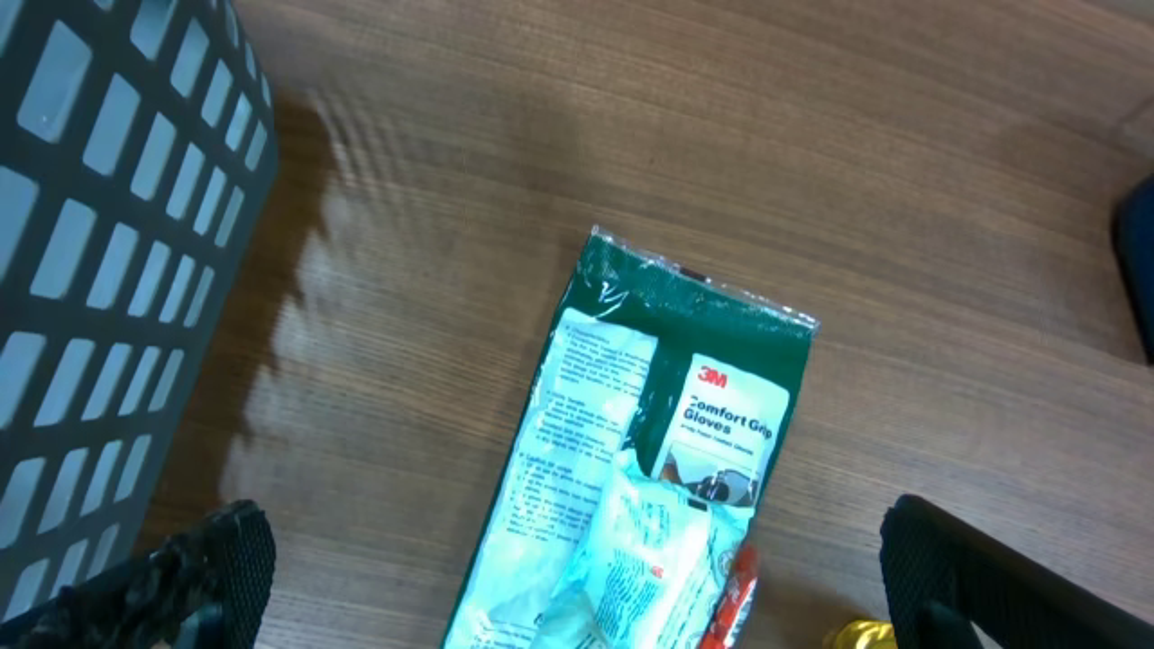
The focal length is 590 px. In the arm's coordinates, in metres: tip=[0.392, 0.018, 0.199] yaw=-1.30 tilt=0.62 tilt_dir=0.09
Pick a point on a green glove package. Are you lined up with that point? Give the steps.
Green glove package: pixel (668, 381)
Where the gripper would land, going straight down: (527, 452)
Error right in the image ≈ 0.070 m
Error up in the image ≈ 0.036 m
Image right, in the arm's axes = (cos(yaw), sin(yaw)) = (cos(-1.30), sin(-1.30)) = (0.267, -0.964)
Image up, in the arm's axes = (-sin(yaw), cos(yaw)) = (0.964, 0.267)
Move = error right * image right + error up * image up = 0.070 * (0.267, -0.964) + 0.036 * (0.964, 0.267) = (0.053, -0.058) m
Target = tip + move = (0.392, 0.018) + (0.053, -0.058) = (0.445, -0.040) m
Length of the move = sqrt(0.053^2 + (-0.058)^2) = 0.079 m
Lined up (within 0.02 m)? 0.079 >= 0.02, so no
